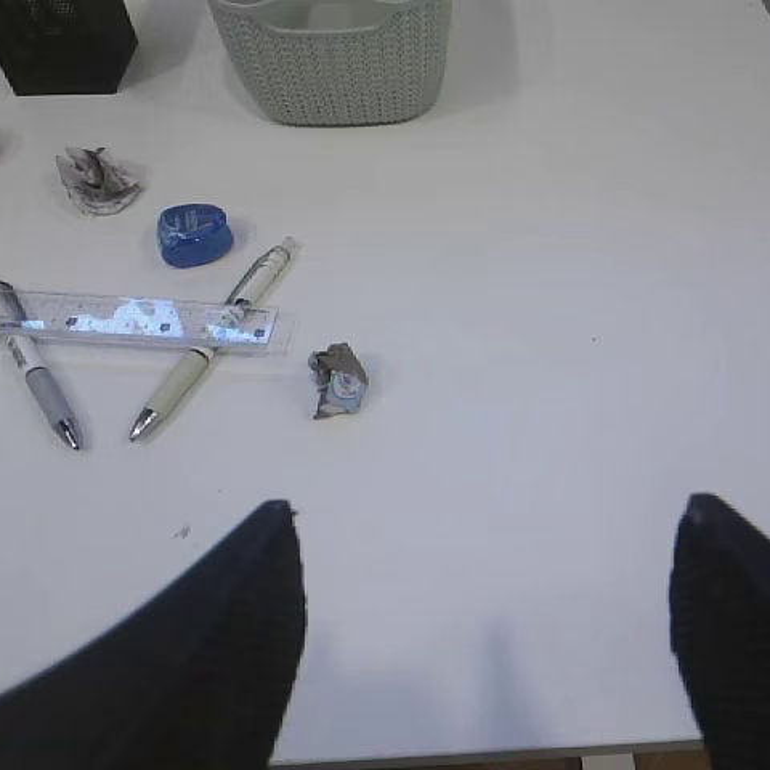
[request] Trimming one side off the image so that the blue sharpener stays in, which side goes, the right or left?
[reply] right
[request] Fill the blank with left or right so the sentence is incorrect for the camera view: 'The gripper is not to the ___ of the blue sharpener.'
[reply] right
